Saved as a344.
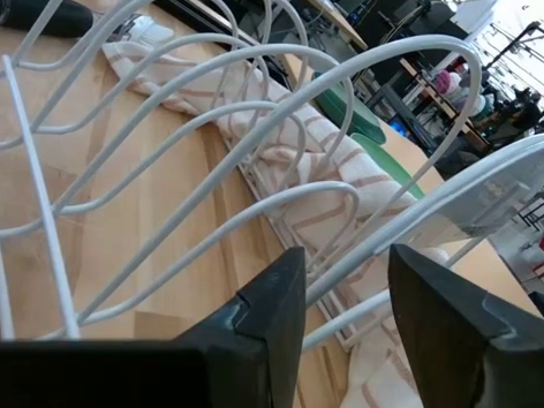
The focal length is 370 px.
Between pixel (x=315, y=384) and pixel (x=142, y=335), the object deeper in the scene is pixel (x=315, y=384).
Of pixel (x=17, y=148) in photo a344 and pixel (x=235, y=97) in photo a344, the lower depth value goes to pixel (x=17, y=148) in photo a344.
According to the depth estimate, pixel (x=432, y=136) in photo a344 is 3015 mm from the camera.
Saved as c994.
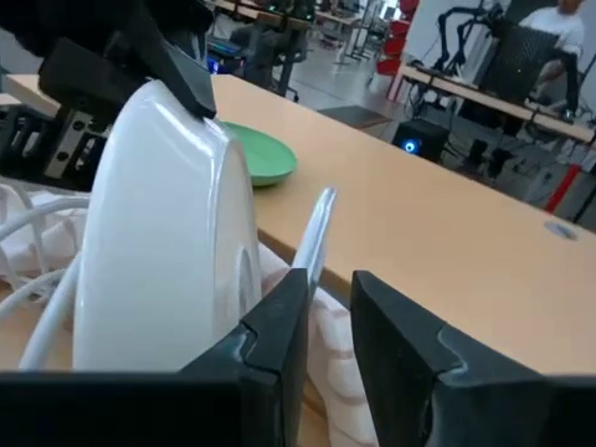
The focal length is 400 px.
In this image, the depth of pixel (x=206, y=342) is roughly 108 mm.
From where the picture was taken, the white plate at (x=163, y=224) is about 115 mm away.
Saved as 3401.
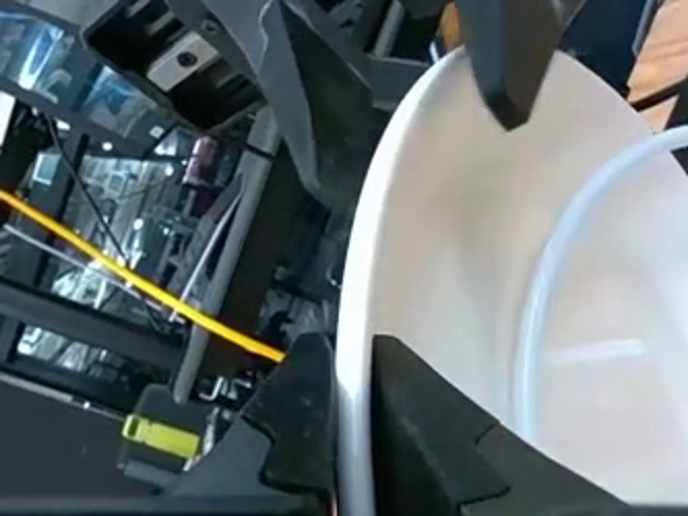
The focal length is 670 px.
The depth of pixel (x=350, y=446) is 85 mm.
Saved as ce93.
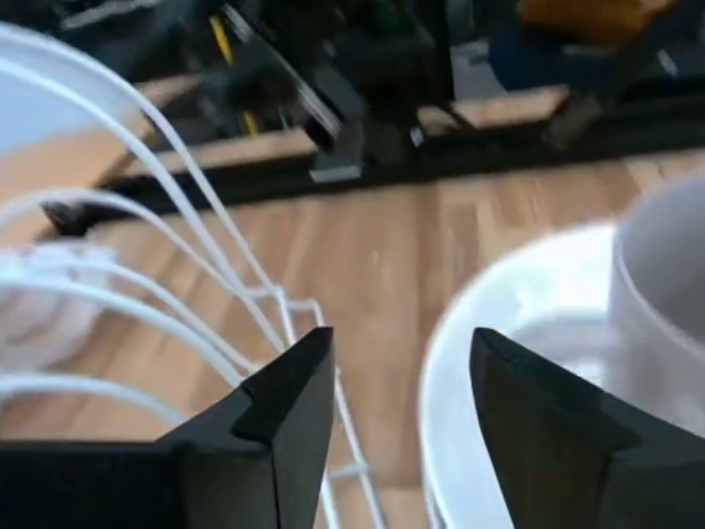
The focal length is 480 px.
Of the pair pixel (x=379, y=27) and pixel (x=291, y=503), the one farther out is pixel (x=379, y=27).
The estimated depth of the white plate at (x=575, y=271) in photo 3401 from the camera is 168 mm.
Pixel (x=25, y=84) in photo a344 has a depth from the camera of 327 mm.
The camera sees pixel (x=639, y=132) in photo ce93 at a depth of 418 mm.
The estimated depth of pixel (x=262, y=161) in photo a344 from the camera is 389 mm.
